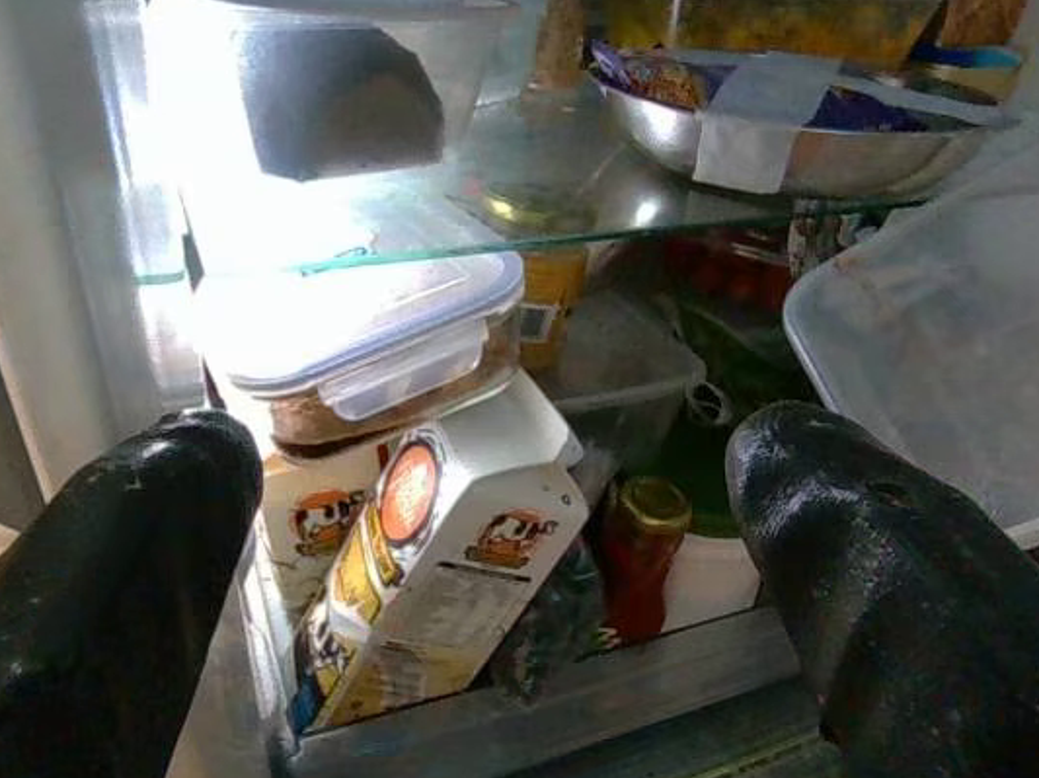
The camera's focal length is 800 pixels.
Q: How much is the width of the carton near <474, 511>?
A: 9.1 cm
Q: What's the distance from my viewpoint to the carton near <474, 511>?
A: 33.6 cm
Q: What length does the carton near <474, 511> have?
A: 19.3 cm
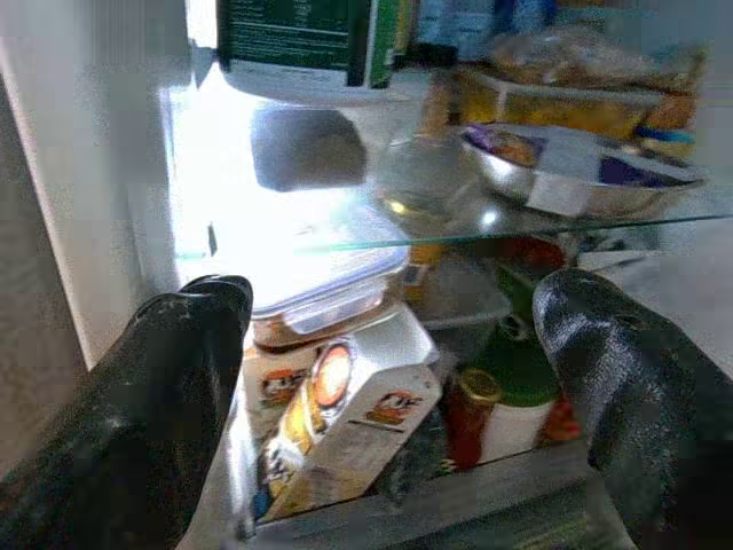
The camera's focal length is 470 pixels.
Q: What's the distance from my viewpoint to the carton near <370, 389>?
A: 32.5 cm
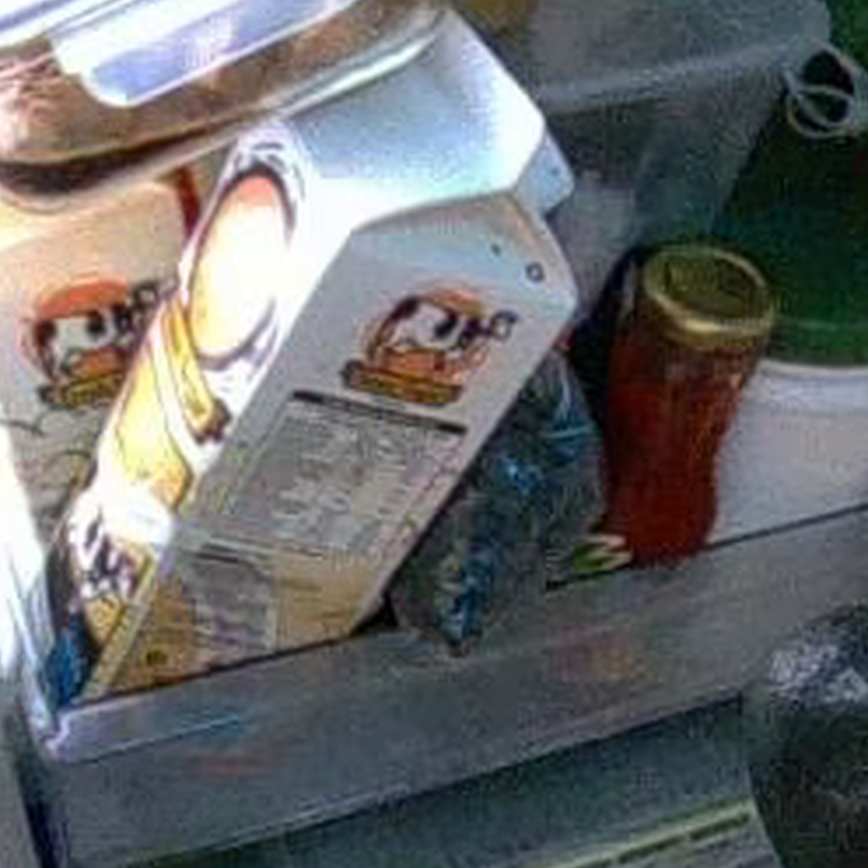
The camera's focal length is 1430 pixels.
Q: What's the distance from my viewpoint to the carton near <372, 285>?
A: 31.8 cm
